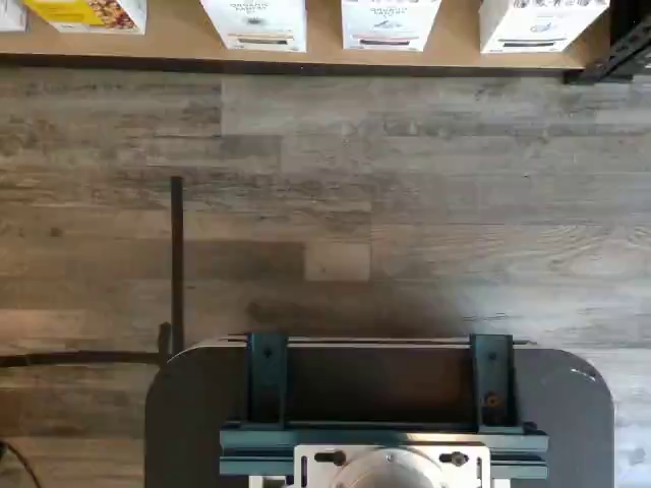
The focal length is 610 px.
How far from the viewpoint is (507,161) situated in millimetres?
990

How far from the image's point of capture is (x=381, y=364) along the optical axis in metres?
0.663

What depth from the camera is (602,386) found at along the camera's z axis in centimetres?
66.5

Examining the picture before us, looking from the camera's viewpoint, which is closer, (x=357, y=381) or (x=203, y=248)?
(x=357, y=381)

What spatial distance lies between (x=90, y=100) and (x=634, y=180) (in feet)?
2.910

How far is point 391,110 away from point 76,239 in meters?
0.552

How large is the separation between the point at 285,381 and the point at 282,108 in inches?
20.51

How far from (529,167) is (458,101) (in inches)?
6.15

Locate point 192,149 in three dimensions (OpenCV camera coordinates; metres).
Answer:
(-0.230, -0.171, 1.001)

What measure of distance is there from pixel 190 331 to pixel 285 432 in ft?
1.433

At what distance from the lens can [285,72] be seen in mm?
994

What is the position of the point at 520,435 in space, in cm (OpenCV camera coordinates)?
(18.0, 17.5, 59.8)

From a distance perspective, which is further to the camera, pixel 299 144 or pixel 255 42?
pixel 299 144

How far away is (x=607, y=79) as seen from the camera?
3.188 ft

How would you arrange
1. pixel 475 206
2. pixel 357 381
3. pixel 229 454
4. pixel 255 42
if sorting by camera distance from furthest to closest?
pixel 475 206, pixel 255 42, pixel 357 381, pixel 229 454

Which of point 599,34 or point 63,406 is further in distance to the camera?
point 63,406

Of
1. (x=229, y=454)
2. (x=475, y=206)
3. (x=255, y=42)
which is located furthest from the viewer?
(x=475, y=206)

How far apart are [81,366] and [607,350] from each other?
0.846m

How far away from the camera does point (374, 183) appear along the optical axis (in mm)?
992

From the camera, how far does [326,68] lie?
959 mm

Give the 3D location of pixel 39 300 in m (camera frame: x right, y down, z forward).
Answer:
(-0.480, 0.074, 1.005)

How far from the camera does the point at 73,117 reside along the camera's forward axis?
1006 mm

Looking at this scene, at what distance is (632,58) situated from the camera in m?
0.864
